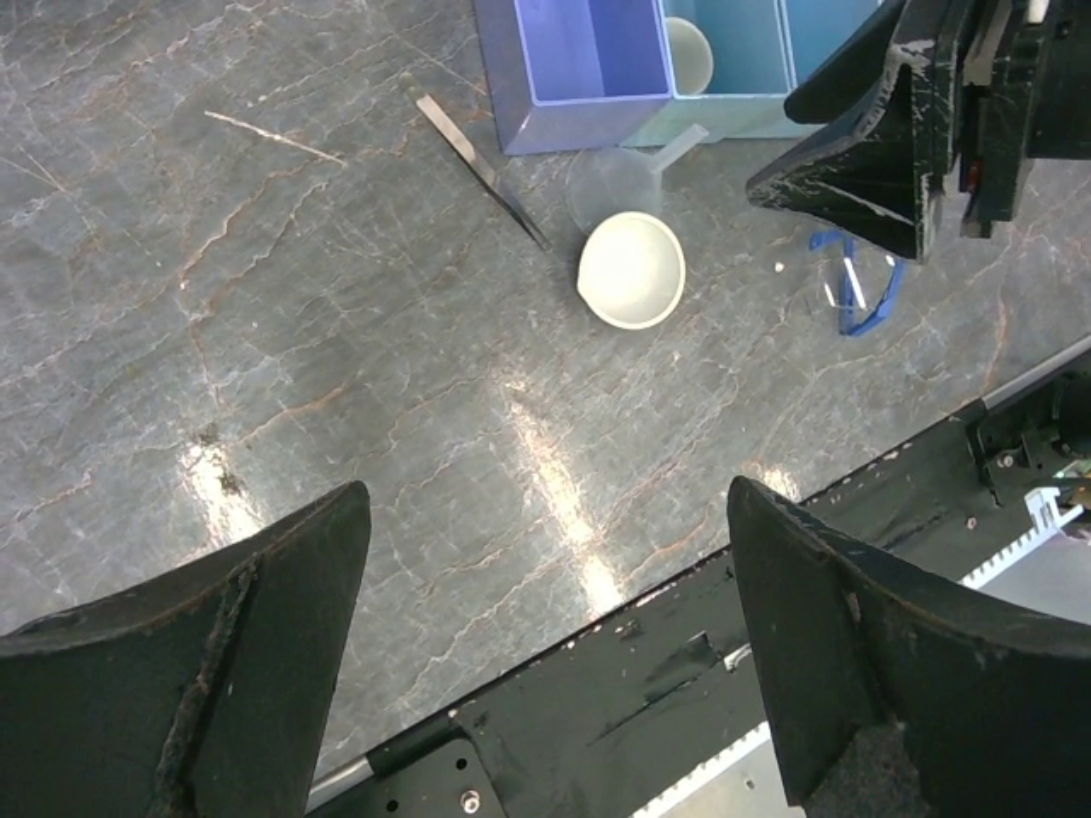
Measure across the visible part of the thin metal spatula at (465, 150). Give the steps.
Actual size ≈ 12.1 cm
Edges: (402, 75), (548, 247)
Size in pixels = sqrt((548 - 402)^2 + (247 - 75)^2) = 226 px
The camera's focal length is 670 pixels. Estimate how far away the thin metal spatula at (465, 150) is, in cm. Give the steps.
Depth = focal length * actual size / size in pixels = 670 * 12.1 / 226 = 35.9 cm
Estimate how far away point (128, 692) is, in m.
0.065
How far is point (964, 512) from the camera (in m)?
0.488
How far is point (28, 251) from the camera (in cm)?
30.3
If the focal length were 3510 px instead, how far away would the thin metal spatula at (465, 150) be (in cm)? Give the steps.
Depth = focal length * actual size / size in pixels = 3510 * 12.1 / 226 = 187.9 cm
